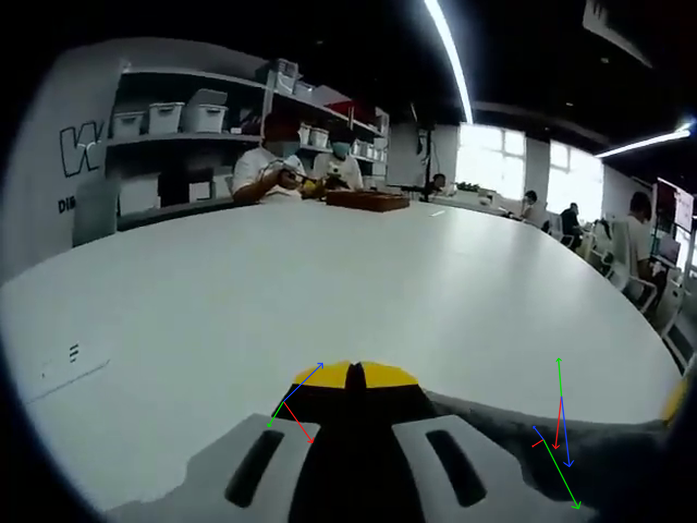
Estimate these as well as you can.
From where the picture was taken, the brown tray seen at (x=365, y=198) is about 2.7 feet away.
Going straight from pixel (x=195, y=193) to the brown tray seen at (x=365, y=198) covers 5.9 feet.
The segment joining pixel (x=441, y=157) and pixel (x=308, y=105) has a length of 11.7 feet.
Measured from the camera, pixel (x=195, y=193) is 5.6 feet away.
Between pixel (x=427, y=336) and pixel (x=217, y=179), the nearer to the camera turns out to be pixel (x=427, y=336).
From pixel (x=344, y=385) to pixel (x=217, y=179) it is 7.7 feet.
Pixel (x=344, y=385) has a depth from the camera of 0.3 feet.
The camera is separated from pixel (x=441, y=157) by 15.3 feet.
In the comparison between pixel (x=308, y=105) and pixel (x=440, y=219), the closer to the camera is pixel (x=440, y=219).
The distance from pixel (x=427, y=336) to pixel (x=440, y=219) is 2.3 feet.
